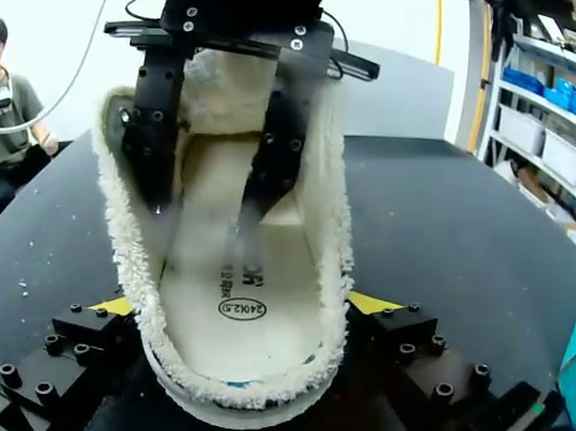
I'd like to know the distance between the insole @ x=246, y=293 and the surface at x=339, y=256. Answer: 41 mm.
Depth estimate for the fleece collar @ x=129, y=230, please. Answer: 77 mm.
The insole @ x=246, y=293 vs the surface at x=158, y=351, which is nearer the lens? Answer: The surface at x=158, y=351.
